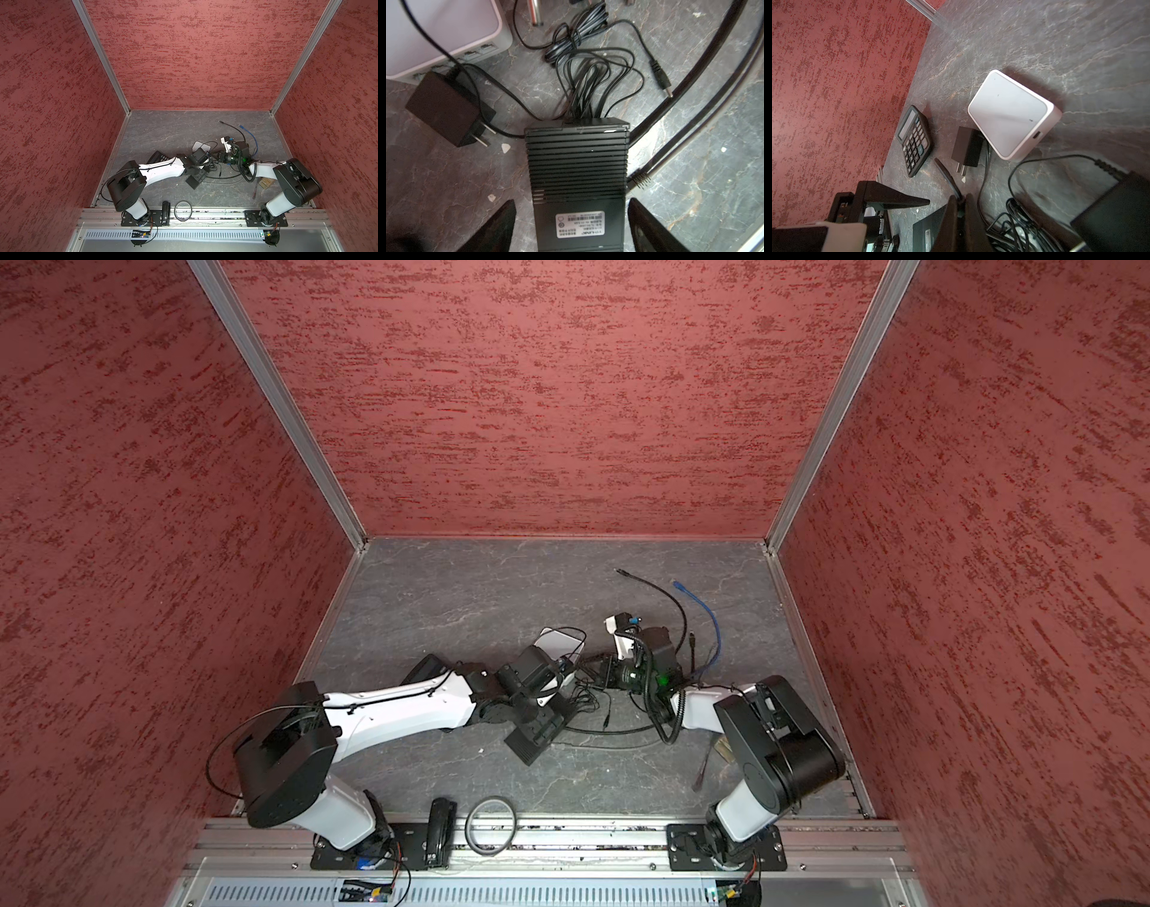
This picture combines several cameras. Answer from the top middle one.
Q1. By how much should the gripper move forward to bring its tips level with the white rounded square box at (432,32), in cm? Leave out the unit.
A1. 6.7

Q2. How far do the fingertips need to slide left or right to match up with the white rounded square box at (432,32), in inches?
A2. left by 4.1

